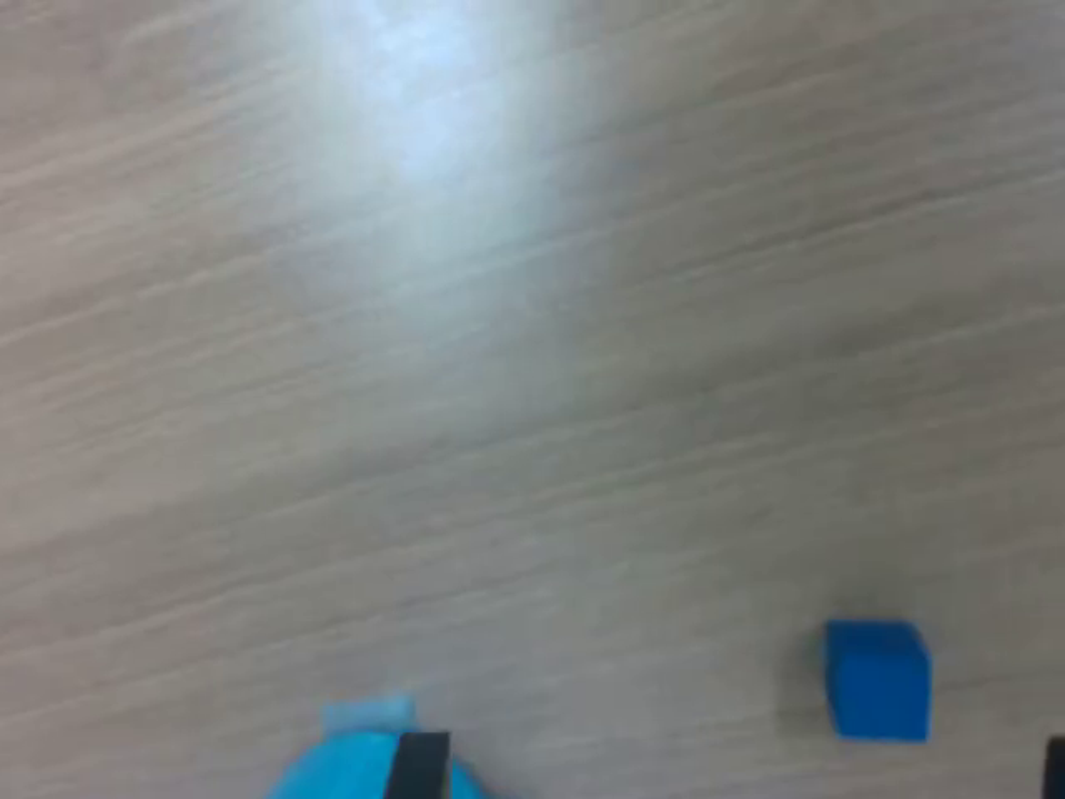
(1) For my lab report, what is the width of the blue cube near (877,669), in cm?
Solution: 2.9
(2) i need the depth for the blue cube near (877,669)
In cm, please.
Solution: 29.1
